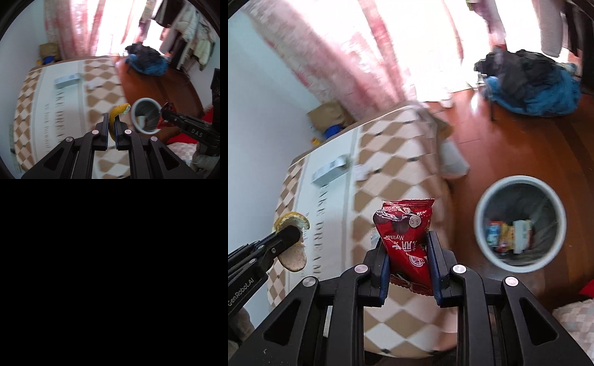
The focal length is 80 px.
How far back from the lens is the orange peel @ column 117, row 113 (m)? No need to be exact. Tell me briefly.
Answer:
Roughly 0.10 meters from the viewpoint.
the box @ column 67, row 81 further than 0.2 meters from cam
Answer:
Yes
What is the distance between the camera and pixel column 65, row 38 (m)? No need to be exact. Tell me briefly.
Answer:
Roughly 0.61 meters.
